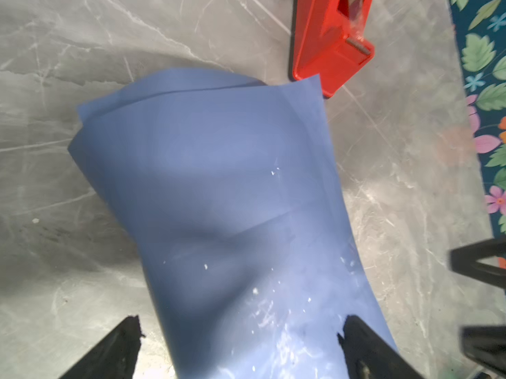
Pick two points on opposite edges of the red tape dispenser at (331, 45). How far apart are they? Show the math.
Real size ≈ 8.4 cm
Edges: (291, 45), (373, 45)
Size in pixels = 373 − 291 = 82 px
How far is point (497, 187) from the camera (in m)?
0.492
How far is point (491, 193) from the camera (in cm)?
50.0
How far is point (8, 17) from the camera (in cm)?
15.2
